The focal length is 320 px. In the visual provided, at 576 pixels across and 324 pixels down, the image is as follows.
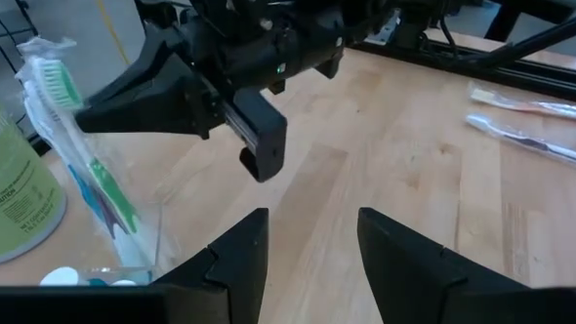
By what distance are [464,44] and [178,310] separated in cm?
74.0

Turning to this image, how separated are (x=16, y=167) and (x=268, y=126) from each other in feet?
0.808

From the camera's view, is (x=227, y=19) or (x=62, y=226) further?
(x=62, y=226)

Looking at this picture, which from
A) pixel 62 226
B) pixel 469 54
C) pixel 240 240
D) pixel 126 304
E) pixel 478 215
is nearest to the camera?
pixel 126 304

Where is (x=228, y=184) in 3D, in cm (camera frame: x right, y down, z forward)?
(-7.0, 2.7, 37.2)

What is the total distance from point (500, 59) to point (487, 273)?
0.594m

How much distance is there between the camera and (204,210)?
34.6cm

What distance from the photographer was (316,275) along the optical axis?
300 millimetres

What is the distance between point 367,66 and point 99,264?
0.503m

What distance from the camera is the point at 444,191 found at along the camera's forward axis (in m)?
0.377

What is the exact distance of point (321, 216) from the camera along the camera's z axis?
0.347m

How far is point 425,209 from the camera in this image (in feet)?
1.178

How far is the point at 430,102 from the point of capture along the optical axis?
50.1 cm

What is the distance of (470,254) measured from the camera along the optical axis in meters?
0.322

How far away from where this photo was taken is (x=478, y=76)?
1.808 feet

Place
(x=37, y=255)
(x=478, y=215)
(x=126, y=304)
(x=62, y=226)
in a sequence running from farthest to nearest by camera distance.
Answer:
(x=478, y=215) > (x=62, y=226) > (x=37, y=255) > (x=126, y=304)

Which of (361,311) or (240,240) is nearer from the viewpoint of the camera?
(240,240)

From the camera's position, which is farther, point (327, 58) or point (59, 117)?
point (327, 58)

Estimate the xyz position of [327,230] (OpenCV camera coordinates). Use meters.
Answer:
(0.042, 0.073, 0.335)

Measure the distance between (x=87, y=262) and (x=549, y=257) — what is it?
461mm

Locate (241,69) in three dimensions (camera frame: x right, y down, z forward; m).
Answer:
(-0.031, -0.061, 0.207)

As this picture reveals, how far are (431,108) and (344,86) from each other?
0.457 ft

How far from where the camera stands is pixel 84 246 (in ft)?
1.017
